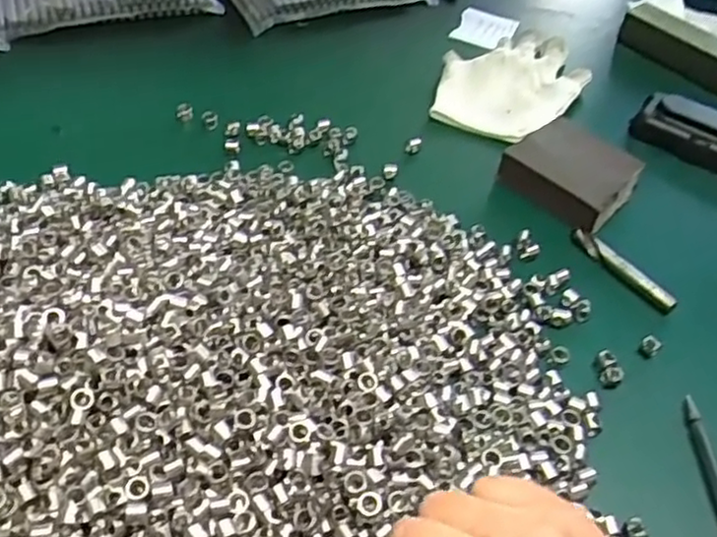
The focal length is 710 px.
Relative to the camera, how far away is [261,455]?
0.334 meters

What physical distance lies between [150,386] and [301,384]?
0.075 metres

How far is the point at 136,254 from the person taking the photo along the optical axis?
1.337 ft

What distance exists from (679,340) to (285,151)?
29.6 centimetres

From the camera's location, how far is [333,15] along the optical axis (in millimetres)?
664

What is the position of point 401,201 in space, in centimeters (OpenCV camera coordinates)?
(2.9, -4.5, 47.2)

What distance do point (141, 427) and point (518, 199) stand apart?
0.973 ft

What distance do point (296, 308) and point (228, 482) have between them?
0.103 m

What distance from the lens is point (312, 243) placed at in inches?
16.95

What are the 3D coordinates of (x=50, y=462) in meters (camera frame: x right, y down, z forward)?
(-0.140, 0.088, 0.322)

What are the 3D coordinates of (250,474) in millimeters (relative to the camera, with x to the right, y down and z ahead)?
(-50, 96, 330)

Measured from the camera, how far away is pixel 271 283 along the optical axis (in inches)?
15.80

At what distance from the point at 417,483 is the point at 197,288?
0.156 metres

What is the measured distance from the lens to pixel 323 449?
0.335m

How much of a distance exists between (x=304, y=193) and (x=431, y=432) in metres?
0.186

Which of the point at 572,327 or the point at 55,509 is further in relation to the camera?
the point at 572,327

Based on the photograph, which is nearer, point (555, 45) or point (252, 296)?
point (252, 296)

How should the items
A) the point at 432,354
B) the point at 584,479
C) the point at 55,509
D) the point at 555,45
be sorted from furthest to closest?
the point at 555,45 → the point at 432,354 → the point at 584,479 → the point at 55,509

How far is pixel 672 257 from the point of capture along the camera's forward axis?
0.571 metres

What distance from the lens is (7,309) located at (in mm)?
367

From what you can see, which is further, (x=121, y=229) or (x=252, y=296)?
(x=121, y=229)

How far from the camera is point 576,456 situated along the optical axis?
0.361 m

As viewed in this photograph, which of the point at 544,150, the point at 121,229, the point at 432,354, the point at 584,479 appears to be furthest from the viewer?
the point at 544,150
